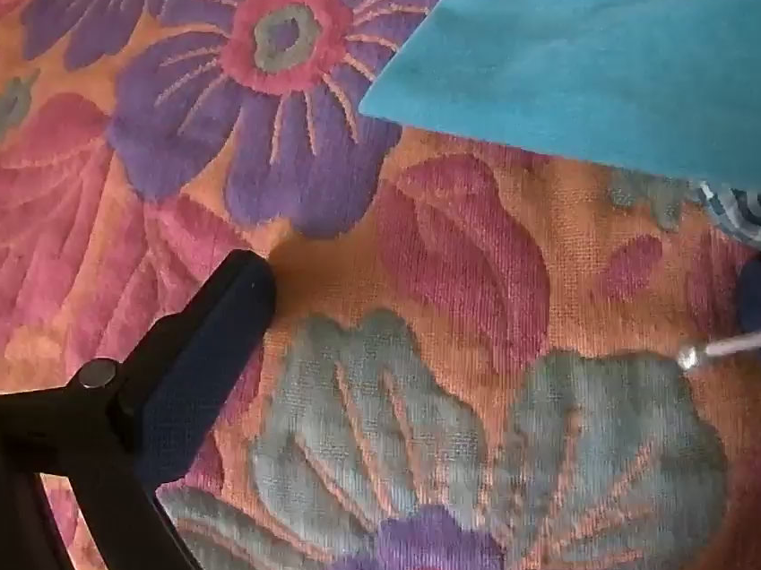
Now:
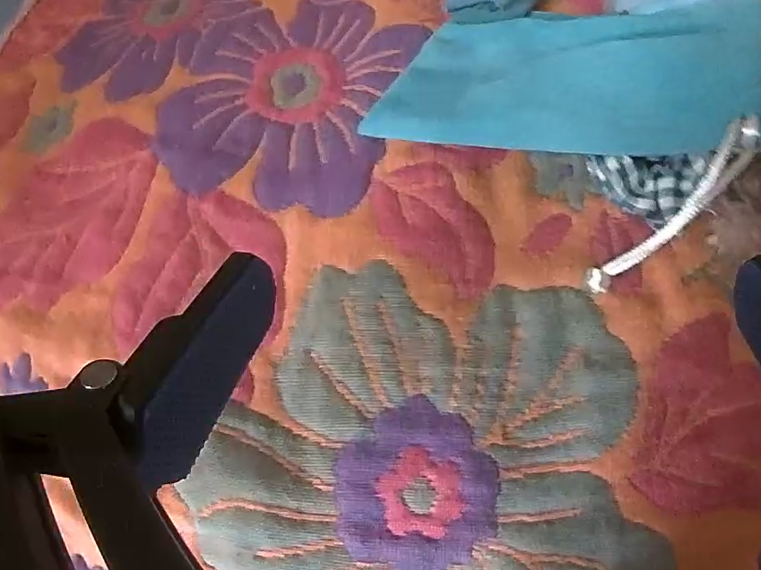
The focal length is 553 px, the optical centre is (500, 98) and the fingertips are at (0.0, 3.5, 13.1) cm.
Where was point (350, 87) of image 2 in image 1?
[356, 37]
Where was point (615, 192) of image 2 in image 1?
[725, 216]
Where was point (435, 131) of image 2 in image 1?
[466, 121]
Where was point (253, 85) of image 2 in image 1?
[232, 39]
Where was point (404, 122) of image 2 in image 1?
[424, 103]
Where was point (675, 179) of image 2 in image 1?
out of view
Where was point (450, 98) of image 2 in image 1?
[489, 67]
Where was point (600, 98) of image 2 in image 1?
[708, 80]
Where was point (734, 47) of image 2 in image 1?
out of view
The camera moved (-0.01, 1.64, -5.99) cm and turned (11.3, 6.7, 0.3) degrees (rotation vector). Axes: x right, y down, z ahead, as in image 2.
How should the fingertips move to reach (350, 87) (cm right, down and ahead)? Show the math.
Match in image 1: (356, 37)
Lens distortion: small
Without the rotation = (356, 37) rotated by (-11.3, -6.7, -0.3) degrees = (285, 147)
Disparity in x = 285 − 350 = -65 px
Pixels from centre = 285 − 500 = -215 px
Depth = (focal length × move right − pixels from centre × move ahead) / disparity = (553 × (-0.01) − (-215) × (-5.99)) / (-65) = (-5.53 − 1287.85) / (-65) = -1293.38 / (-65) = 19.9 cm
Right of the camera ≈ -5.6 cm
Down from the camera ≈ -0.4 cm
From the fingertips = (right, down, depth) − fingertips = (-5.6, -0.4, 19.9) − (0.0, 3.5, 13.1) = (-5.6, -3.9, 6.8) cm
Between the fingers? no
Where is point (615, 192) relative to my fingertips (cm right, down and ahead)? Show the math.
Match in image 1: (725, 216)
Lens distortion: large, but it has little effect on this depth
Without the rotation = (725, 216) rotated by (-11.3, -6.7, -0.3) degrees = (665, 328)
Disparity in y = 328 − 192 = 136 px
Pixels from centre = 328 − 98 = 230 px
Depth = (focal length × move down − pixels from centre × move ahead) / disparity = (553 × 1.64 − 230 × (-5.99)) / 136 = (906.92 − (-1377.7)) / 136 = 2284.62 / 136 = 16.8 cm
Right of the camera = (x − centre x) × depth / focal length = (615 − 500) × 16.8 / 553 = 3.5 cm
Down from the camera = (y − centre y) × depth / focal length = (192 − 98) × 16.8 / 553 = 2.9 cm
From the fingertips = (right, down, depth) − fingertips = (3.5, 2.9, 16.8) − (0.0, 3.5, 13.1) = (3.5, -0.6, 3.7) cm
Between the fingers? no
